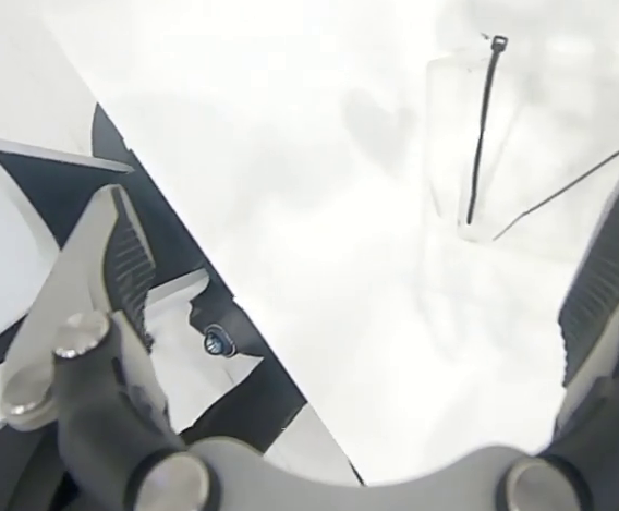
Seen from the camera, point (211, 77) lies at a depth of 261 mm.
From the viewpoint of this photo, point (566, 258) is 195 mm away.
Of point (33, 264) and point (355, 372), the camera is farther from point (33, 264).
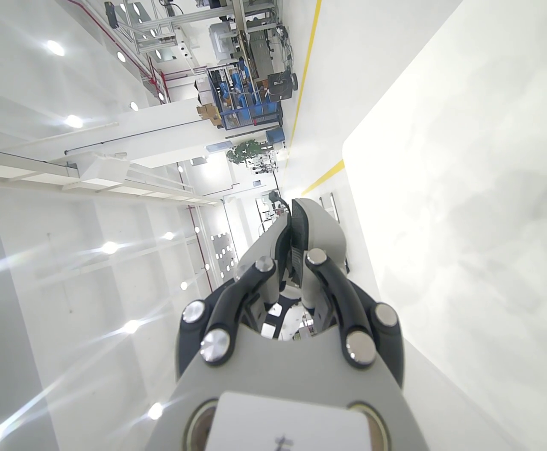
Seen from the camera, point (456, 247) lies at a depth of 295 mm.
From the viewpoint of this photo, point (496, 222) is 233 mm away.
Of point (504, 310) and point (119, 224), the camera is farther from point (119, 224).
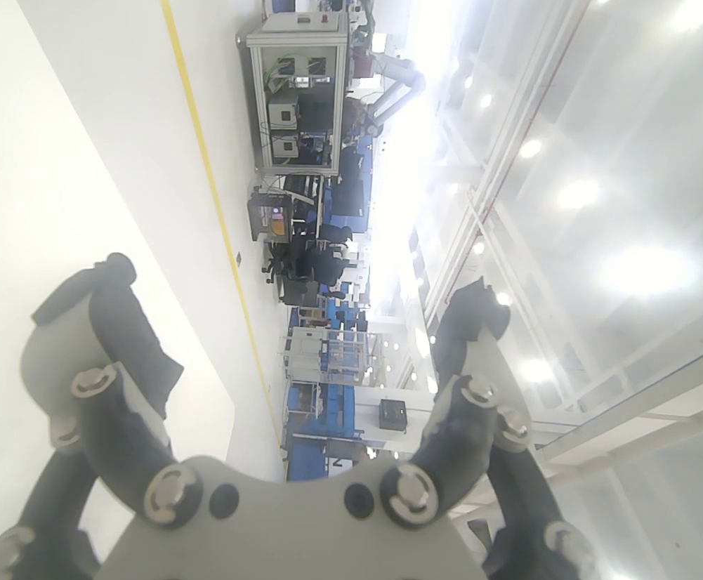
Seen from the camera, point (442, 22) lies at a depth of 5472 mm.
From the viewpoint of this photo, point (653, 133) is 4298 mm away.
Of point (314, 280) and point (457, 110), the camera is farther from point (457, 110).
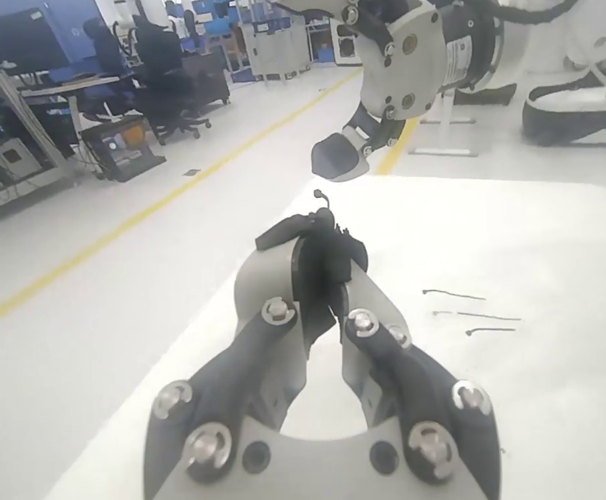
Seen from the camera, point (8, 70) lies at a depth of 2395 mm.
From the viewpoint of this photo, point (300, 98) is 4054 mm away.
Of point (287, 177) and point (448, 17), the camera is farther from point (287, 177).
